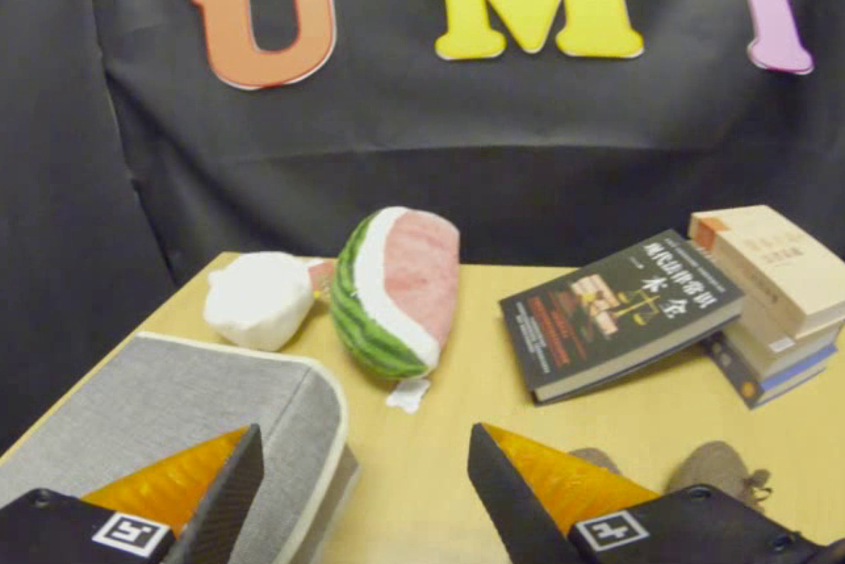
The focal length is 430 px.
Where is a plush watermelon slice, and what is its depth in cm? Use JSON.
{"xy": [397, 296], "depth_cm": 44.7}
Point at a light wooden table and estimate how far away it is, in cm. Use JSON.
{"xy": [431, 498], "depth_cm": 31.6}
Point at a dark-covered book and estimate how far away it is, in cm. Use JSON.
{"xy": [622, 308], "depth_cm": 41.3}
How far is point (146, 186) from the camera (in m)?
0.908
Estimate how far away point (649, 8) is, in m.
0.489
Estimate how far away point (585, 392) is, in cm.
40.3
